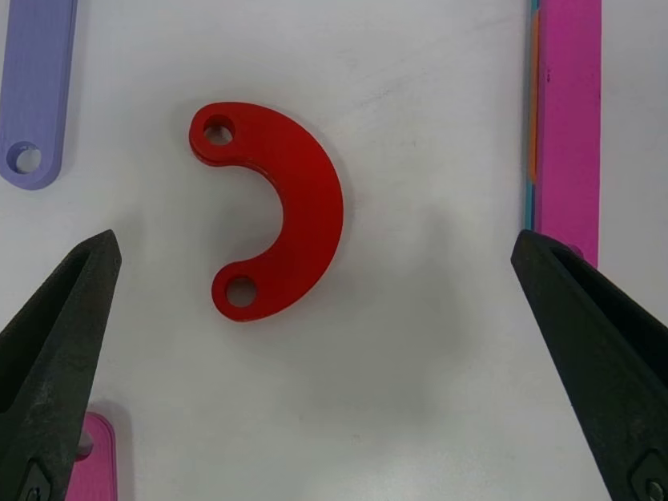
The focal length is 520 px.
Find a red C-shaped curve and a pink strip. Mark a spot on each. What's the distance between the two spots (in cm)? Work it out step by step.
Red C-shaped curve: at (270, 147), depth ≈ 16.0 cm
Pink strip: at (576, 199), depth ≈ 16.4 cm
Offset across the image ≈ 9.9 cm
Depth offset = 16.4 - 16.0 = 0.4 cm
Total distance = √(offset across the image² + depth offset²) = √(9.9² + 0.4²) = 9.9 cm
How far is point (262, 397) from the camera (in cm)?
15.9
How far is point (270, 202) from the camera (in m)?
0.166
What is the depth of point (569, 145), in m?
0.166
